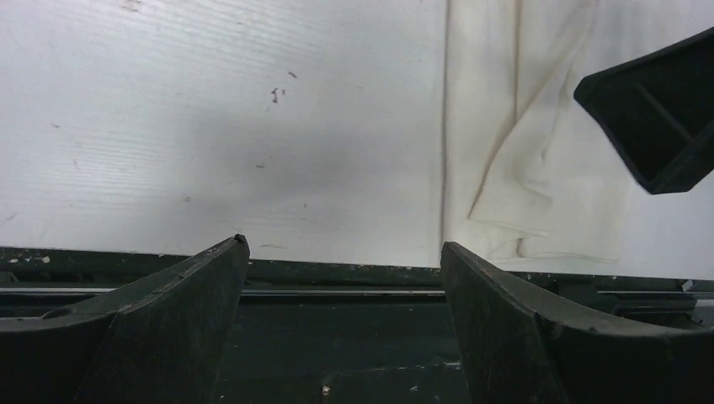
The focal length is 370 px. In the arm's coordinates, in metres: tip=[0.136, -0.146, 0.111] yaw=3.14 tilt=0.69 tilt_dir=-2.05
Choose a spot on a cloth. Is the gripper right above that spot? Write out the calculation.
Cloth: at (539, 180)
Going straight down, the gripper lands at: (293, 191)
Gap right in the image ≈ 0.211 m
Gap up in the image ≈ -0.008 m, ignoring height (the point only appears above the landing spot because of the viewpoint)
Image right, in the arm's axes = (cos(yaw), sin(yaw)) = (cos(3.14), sin(3.14)) = (-1.000, 0.002)
Image up, in the arm's axes = (-sin(yaw), cos(yaw)) = (-0.002, -1.000)
Move = gap right × image right + gap up × image up = 0.211 × (-1.000, 0.002) + (-0.008) × (-0.002, -1.000) = (-0.211, 0.008) m
New position = tip + move = (0.136, -0.146) + (-0.211, 0.008) = (-0.075, -0.138) m
Distance to move = √((-0.211)² + 0.008²) = 0.211 m
Lined up (within 0.02 m)? 0.211 ≥ 0.02, so no
